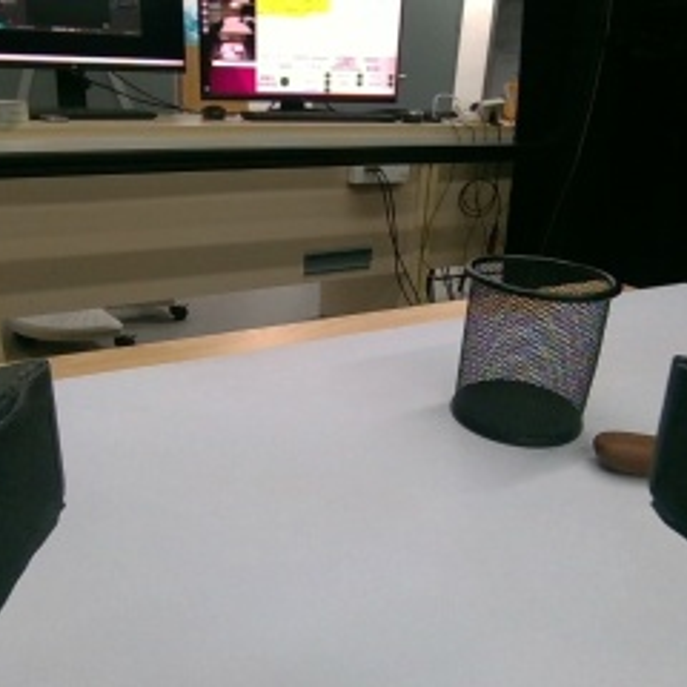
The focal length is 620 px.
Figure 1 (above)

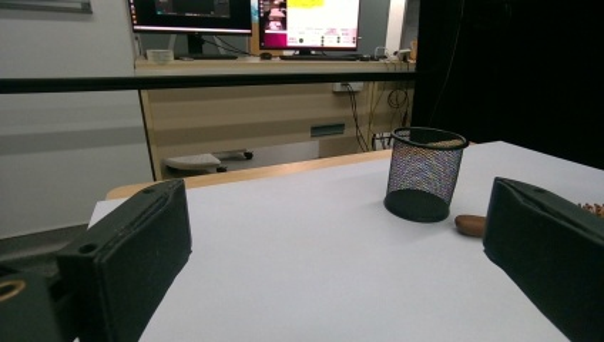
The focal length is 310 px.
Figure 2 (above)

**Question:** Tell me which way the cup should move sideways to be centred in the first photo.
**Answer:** left

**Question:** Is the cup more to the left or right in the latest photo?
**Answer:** right

